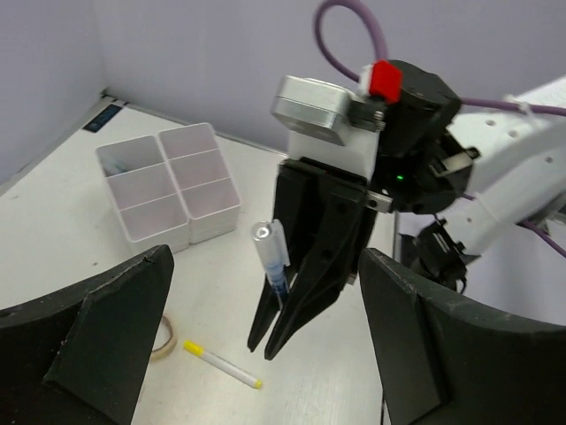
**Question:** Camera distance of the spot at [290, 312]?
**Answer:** Approximately 23 cm

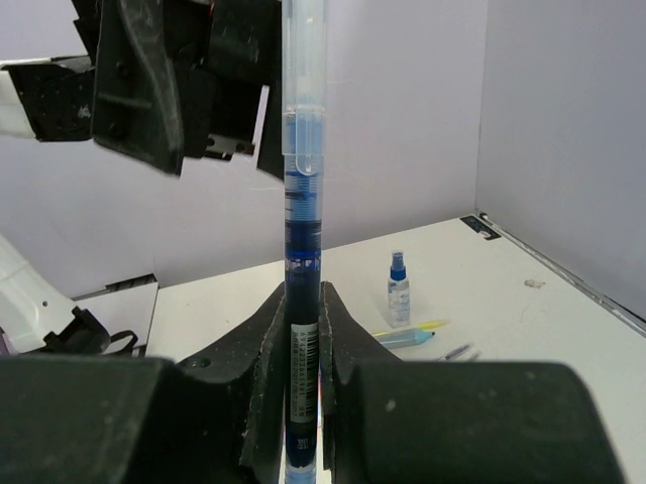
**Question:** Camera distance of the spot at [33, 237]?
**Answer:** Approximately 73 cm

